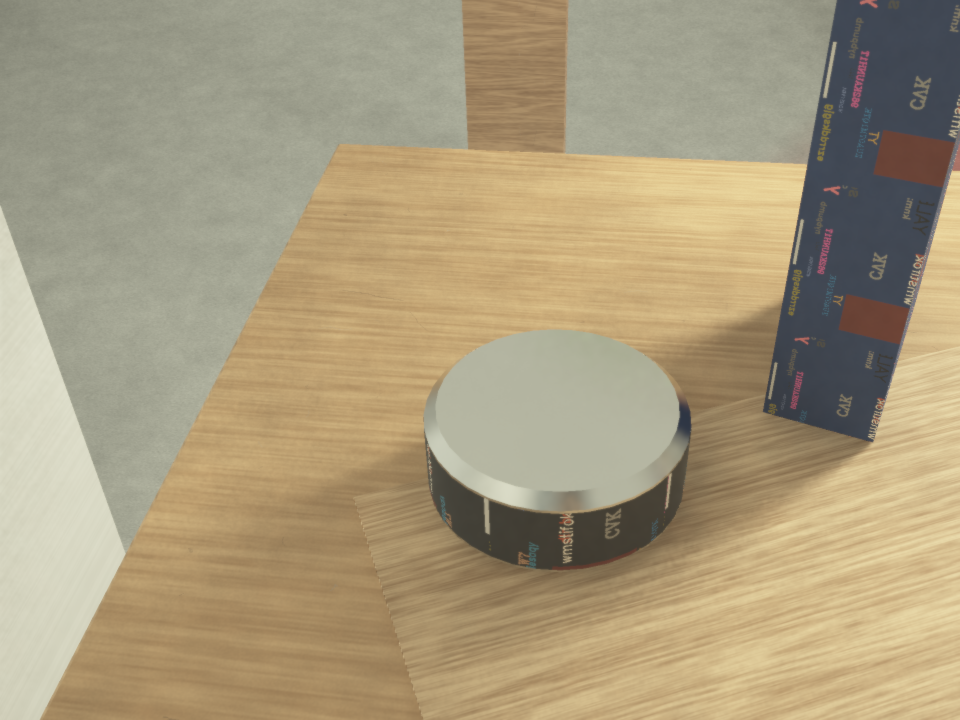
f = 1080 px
the spot at (497,557) camera range: 33.3 centimeters
the spot at (558,468) vs the spot at (529,37) nearer camera: the spot at (558,468)
nearer of the spot at (448,21) and the can at pixel (557,450): the can at pixel (557,450)
the can at pixel (557,450) distance from the spot at (830,570): 9.2 centimeters
